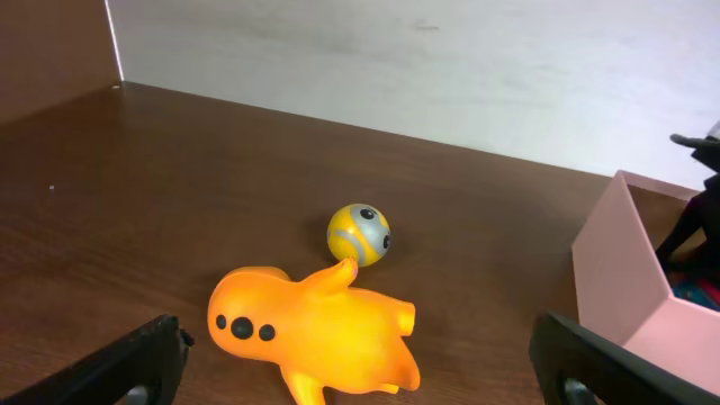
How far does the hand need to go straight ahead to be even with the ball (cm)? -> 19.5
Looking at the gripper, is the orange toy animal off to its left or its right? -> left
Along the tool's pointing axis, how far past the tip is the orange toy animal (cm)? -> 9.0
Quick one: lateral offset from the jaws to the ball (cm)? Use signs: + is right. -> -0.3
